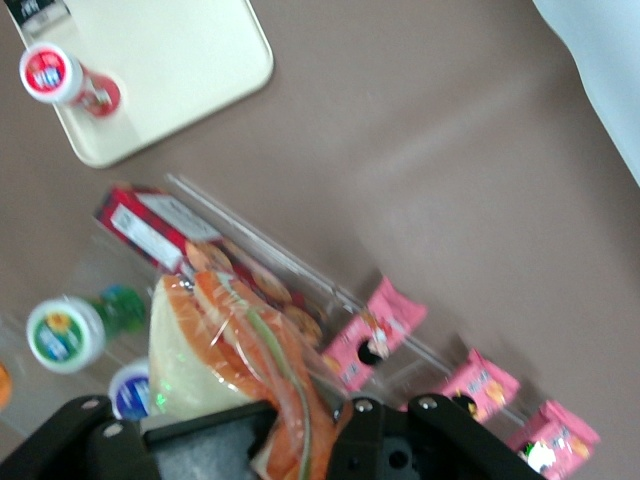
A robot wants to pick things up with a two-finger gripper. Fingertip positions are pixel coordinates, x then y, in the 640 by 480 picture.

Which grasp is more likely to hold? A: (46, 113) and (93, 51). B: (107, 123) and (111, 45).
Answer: A

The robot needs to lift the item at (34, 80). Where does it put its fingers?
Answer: [[56, 116], [82, 49]]

